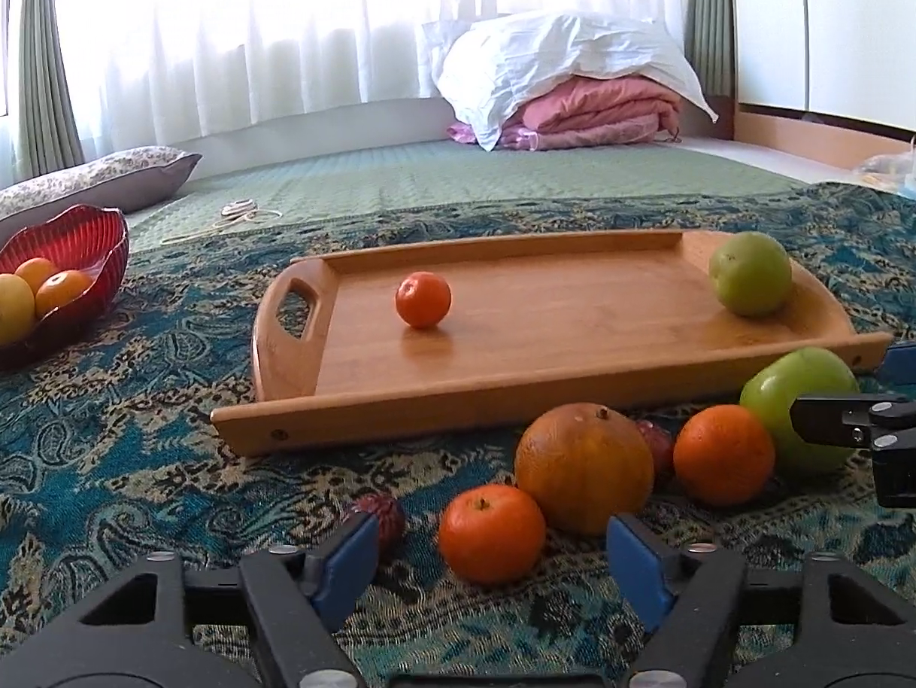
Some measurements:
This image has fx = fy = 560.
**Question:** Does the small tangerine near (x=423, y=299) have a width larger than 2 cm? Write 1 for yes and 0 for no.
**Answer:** 1

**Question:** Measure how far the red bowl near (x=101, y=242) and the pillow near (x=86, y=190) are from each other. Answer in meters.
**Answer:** around 0.818 m

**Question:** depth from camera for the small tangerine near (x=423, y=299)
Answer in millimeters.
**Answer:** around 335 mm

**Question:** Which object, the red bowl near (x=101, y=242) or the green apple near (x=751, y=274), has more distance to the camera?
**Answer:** the red bowl

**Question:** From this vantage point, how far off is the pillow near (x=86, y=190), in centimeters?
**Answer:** around 100.6 cm

